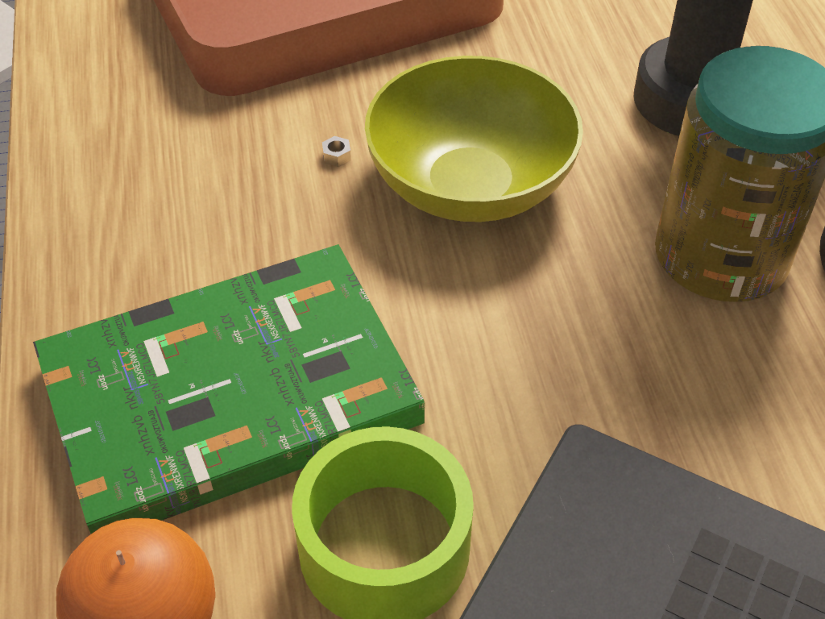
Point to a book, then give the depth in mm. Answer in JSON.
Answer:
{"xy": [221, 388], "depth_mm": 672}

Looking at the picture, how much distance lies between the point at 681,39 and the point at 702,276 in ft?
0.61

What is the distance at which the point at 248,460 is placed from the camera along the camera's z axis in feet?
2.10

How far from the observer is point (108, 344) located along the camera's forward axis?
2.274 feet

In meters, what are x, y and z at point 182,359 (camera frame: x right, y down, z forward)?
(-0.137, 0.030, 0.686)

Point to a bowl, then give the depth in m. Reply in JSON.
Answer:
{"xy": [473, 137], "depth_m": 0.836}

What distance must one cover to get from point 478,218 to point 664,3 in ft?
1.05

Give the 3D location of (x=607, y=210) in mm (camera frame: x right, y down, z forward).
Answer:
(134, -68, 796)

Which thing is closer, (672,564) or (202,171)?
(672,564)

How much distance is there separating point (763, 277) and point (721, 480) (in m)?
0.14

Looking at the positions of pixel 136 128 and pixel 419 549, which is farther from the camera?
pixel 136 128

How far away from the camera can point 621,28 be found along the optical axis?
92.7 cm

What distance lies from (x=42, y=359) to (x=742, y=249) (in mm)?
425

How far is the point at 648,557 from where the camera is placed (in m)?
0.61

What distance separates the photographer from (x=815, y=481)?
2.159ft

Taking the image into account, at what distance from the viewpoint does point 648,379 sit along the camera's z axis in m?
0.70

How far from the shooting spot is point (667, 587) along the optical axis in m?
0.60

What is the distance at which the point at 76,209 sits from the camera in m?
0.80

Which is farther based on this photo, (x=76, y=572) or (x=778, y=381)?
(x=778, y=381)
